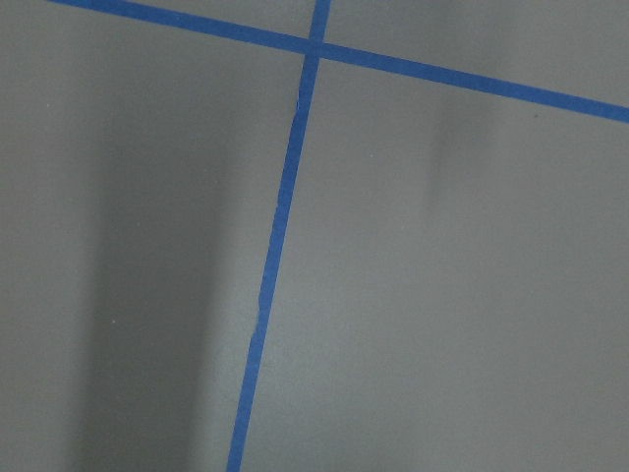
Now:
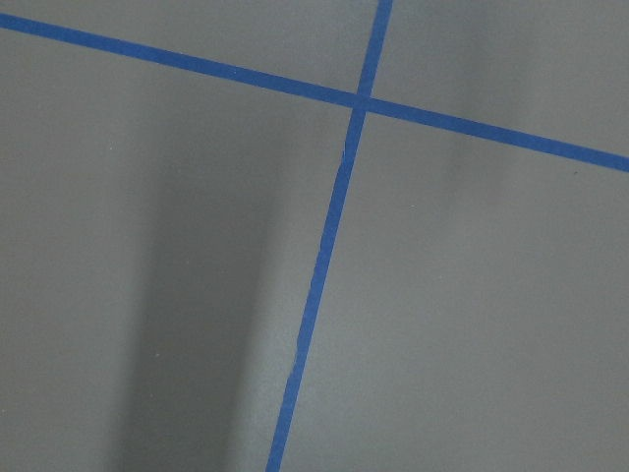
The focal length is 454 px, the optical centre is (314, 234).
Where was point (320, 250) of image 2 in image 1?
[278, 205]
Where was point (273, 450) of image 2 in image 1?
[240, 412]
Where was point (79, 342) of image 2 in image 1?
[28, 313]
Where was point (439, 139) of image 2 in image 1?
[396, 85]
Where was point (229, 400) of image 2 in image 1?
[192, 364]
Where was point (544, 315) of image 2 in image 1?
[506, 262]
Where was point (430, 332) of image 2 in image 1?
[394, 285]
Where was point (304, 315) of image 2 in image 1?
[264, 273]
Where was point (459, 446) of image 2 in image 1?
[425, 396]
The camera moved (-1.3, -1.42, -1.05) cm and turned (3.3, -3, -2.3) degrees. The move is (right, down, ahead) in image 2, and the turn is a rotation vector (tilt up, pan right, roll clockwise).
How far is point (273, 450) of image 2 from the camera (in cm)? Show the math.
In image 1: (240, 412)
Lens distortion: small
Without the rotation = (240, 412) rotated by (-3.3, 3, 2.3) degrees = (255, 439)
Parallax in x = 255 - 273 = -18 px
Pixels from centre = 255 - 314 = -59 px
Depth = (focal length * move right - pixels from centre * move ahead) / parallax = (454 * (-1.3) - (-59) * (-1.05)) / (-18) = (-590.2 - 61.95) / (-18) = -652.15 / (-18) = 36.2 cm
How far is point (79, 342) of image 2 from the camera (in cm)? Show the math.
In image 1: (28, 313)
Lens distortion: small
Without the rotation = (28, 313) rotated by (-3.3, 3, 2.3) degrees = (54, 326)
Parallax in x = 54 - 79 = -25 px
Pixels from centre = 54 - 314 = -260 px
Depth = (focal length * move right - pixels from centre * move ahead) / parallax = (454 * (-1.3) - (-260) * (-1.05)) / (-25) = (-590.2 - 273) / (-25) = -863.2 / (-25) = 34.5 cm
